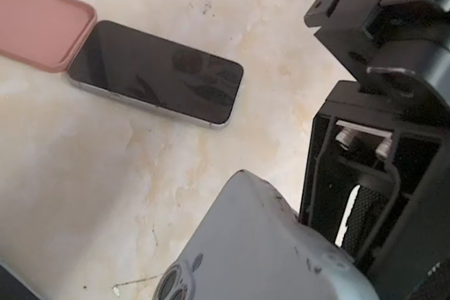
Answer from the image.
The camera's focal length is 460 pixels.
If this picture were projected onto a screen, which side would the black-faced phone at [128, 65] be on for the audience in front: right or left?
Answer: left
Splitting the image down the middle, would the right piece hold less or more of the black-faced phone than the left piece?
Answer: less
